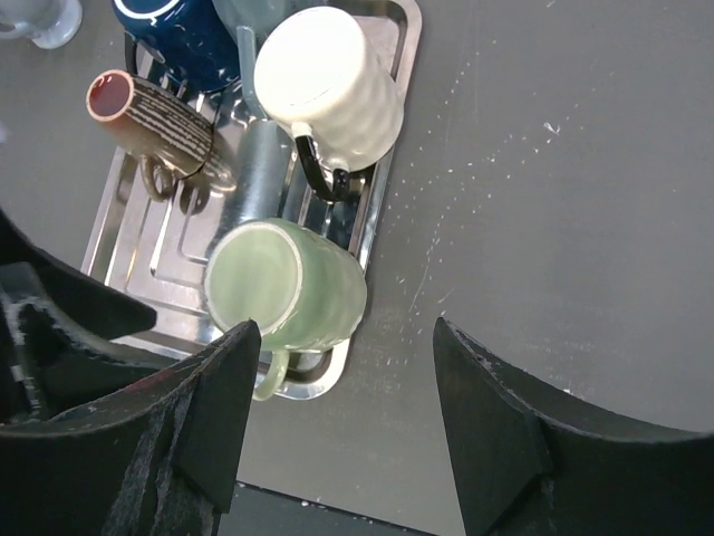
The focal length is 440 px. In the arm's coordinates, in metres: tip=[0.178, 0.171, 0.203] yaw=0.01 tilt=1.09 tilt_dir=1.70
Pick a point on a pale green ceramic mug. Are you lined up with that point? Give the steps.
Pale green ceramic mug: at (276, 274)
Spot straight below the gripper: (408, 349)
Offset right in the picture ≈ -0.067 m
Offset up in the picture ≈ 0.042 m
Picture right, in the arm's axes = (cos(yaw), sin(yaw)) = (cos(0.01), sin(0.01)) = (1.000, 0.010)
Picture up, in the arm's axes = (-sin(yaw), cos(yaw)) = (-0.010, 1.000)
Move = offset right × picture right + offset up × picture up = -0.067 × (1.000, 0.010) + 0.042 × (-0.010, 1.000) = (-0.067, 0.041) m
Target = tip + move = (0.178, 0.171) + (-0.067, 0.041) = (0.111, 0.212) m
Length of the move = √((-0.067)² + 0.041²) = 0.079 m
Lined up (within 0.02 m)? 0.079 ≥ 0.02, so no
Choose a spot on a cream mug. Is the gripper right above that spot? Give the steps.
Cream mug: at (326, 88)
Spot straight below the gripper: (408, 349)
Offset right in the picture ≈ -0.036 m
Offset up in the picture ≈ 0.158 m
Picture right, in the arm's axes = (cos(yaw), sin(yaw)) = (cos(0.01), sin(0.01)) = (1.000, 0.010)
Picture up, in the arm's axes = (-sin(yaw), cos(yaw)) = (-0.010, 1.000)
Move = offset right × picture right + offset up × picture up = -0.036 × (1.000, 0.010) + 0.158 × (-0.010, 1.000) = (-0.038, 0.158) m
Target = tip + move = (0.178, 0.171) + (-0.038, 0.158) = (0.140, 0.329) m
Length of the move = √((-0.038)² + 0.158²) = 0.163 m
Lined up (within 0.02 m)? 0.163 ≥ 0.02, so no
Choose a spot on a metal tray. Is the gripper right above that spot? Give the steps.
Metal tray: at (150, 248)
Spot straight below the gripper: (408, 349)
Offset right in the picture ≈ -0.230 m
Offset up in the picture ≈ 0.091 m
Picture right, in the arm's axes = (cos(yaw), sin(yaw)) = (cos(0.01), sin(0.01)) = (1.000, 0.010)
Picture up, in the arm's axes = (-sin(yaw), cos(yaw)) = (-0.010, 1.000)
Move = offset right × picture right + offset up × picture up = -0.230 × (1.000, 0.010) + 0.091 × (-0.010, 1.000) = (-0.231, 0.089) m
Target = tip + move = (0.178, 0.171) + (-0.231, 0.089) = (-0.053, 0.260) m
Length of the move = √((-0.231)² + 0.089²) = 0.248 m
Lined up (within 0.02 m)? 0.248 ≥ 0.02, so no
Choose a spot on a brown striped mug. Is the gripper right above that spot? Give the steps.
Brown striped mug: at (157, 128)
Spot straight below the gripper: (408, 349)
Offset right in the picture ≈ -0.182 m
Offset up in the picture ≈ 0.168 m
Picture right, in the arm's axes = (cos(yaw), sin(yaw)) = (cos(0.01), sin(0.01)) = (1.000, 0.010)
Picture up, in the arm's axes = (-sin(yaw), cos(yaw)) = (-0.010, 1.000)
Move = offset right × picture right + offset up × picture up = -0.182 × (1.000, 0.010) + 0.168 × (-0.010, 1.000) = (-0.184, 0.166) m
Target = tip + move = (0.178, 0.171) + (-0.184, 0.166) = (-0.006, 0.337) m
Length of the move = √((-0.184)² + 0.166²) = 0.248 m
Lined up (within 0.02 m)? 0.248 ≥ 0.02, so no
